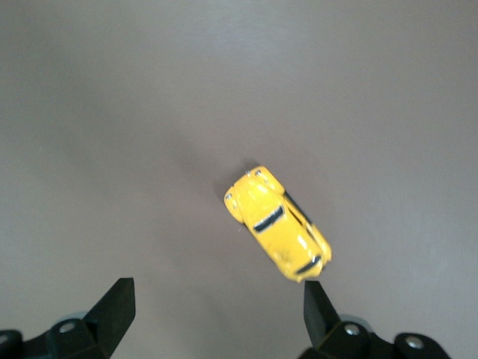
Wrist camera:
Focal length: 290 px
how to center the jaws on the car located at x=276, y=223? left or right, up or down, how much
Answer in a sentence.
The alignment correction needed for the car located at x=276, y=223 in the end effector's frame is 1.5 inches right and 0.8 inches up.
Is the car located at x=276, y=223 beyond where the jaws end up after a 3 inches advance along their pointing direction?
No.
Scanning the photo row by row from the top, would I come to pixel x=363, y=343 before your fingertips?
No.
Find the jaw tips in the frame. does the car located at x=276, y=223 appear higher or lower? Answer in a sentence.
In the frame, the car located at x=276, y=223 appears higher than the jaw tips.
